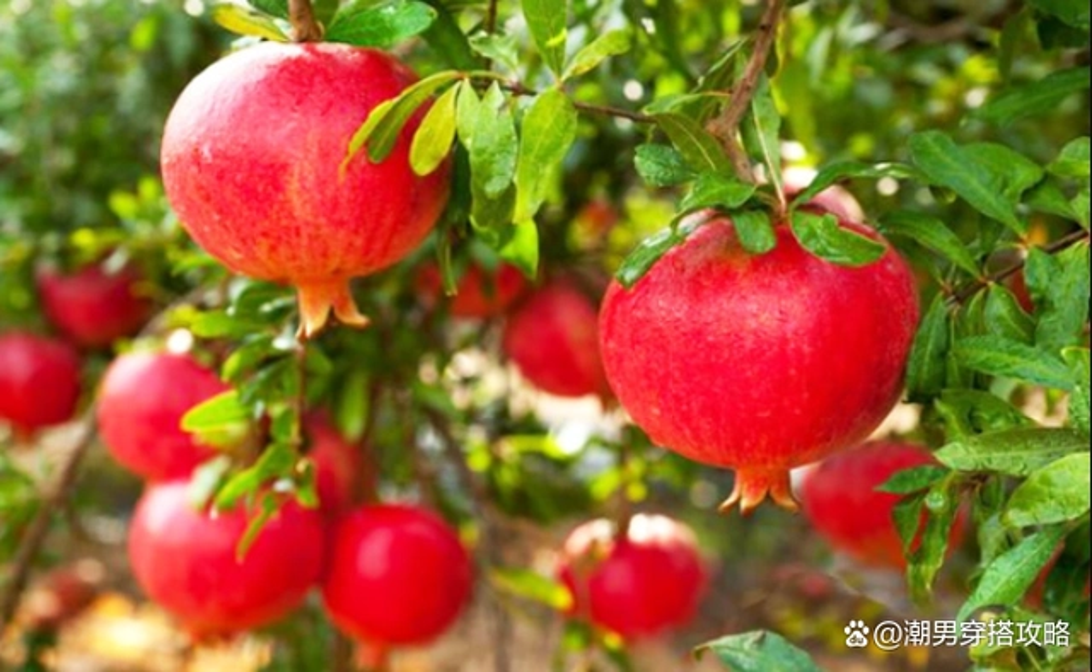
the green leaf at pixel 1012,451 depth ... 63 centimeters
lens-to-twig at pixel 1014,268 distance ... 69 centimeters
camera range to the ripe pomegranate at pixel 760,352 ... 66 centimeters
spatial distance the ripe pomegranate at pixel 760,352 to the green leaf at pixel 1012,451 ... 8 centimeters
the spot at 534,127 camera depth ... 66 centimeters
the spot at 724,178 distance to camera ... 66 centimeters
